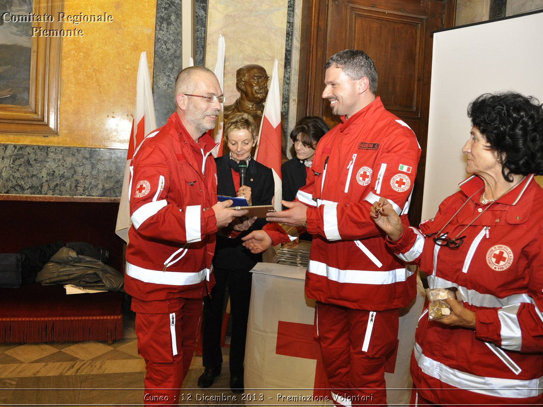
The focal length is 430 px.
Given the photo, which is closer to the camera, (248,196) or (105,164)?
(248,196)

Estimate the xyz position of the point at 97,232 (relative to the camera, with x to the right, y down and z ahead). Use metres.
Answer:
(-1.74, 0.29, 4.26)

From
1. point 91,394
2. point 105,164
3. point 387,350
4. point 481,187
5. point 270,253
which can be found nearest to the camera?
point 481,187

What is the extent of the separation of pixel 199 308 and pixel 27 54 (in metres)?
3.13

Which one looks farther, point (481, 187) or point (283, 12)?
point (283, 12)

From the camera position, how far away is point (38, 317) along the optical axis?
11.3ft

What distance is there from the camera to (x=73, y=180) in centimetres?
403

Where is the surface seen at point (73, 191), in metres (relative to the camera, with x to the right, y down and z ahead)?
(-1.89, -0.11, 4.05)

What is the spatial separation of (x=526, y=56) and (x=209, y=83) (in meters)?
2.47

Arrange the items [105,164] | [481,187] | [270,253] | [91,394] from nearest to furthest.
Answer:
[481,187] < [91,394] < [270,253] < [105,164]

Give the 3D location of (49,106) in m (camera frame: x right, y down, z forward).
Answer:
(-2.06, -0.90, 3.95)

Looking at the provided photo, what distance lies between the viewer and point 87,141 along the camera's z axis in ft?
13.3

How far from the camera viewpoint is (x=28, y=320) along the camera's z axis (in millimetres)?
3440

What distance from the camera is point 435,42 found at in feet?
13.1

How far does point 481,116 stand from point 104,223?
3726 millimetres

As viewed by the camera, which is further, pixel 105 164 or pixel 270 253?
pixel 105 164

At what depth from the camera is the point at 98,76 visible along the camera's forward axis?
404 cm

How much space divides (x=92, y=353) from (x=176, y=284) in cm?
195

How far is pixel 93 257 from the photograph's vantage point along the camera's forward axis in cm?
401

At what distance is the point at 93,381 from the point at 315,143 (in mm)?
2302

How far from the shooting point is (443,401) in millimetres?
1462

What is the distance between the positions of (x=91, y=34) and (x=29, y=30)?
1.73 feet

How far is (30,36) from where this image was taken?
3866mm
